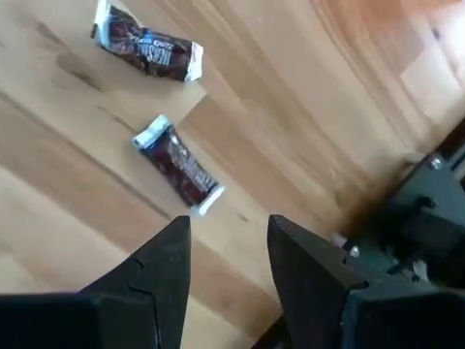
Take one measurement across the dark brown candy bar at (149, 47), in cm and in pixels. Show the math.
Real size ≈ 7.4 cm
Edge pixels: (94, 21), (200, 72)
Size in the image = √((200 - 94)² + (72 - 21)²) = 118 px
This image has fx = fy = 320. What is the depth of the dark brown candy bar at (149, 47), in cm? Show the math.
Distance from the camera = focal length × real size / size in the image = 320 × 7.4 / 118 = 20.1 cm
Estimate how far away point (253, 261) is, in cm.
28.7
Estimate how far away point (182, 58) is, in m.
0.21
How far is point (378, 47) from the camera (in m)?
0.26
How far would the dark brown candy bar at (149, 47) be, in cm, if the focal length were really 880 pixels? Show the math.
Distance from the camera = focal length × real size / size in the image = 880 × 7.4 / 118 = 55.2 cm
